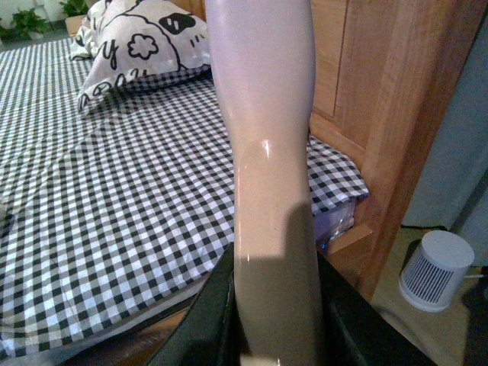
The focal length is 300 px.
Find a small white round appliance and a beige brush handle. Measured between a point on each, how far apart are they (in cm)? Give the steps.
Small white round appliance: pixel (436, 271), depth ≈ 75.4 cm
Beige brush handle: pixel (267, 137), depth ≈ 9.1 cm
Difference in the image plane ≈ 52.8 cm
Depth difference = 75.4 − 9.1 = 66.3 cm
Total distance = √(difference in the image plane² + depth difference²) = √(52.8² + 66.3²) = 84.8 cm
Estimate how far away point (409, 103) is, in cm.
37.1
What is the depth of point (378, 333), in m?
0.062
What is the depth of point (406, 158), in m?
0.414
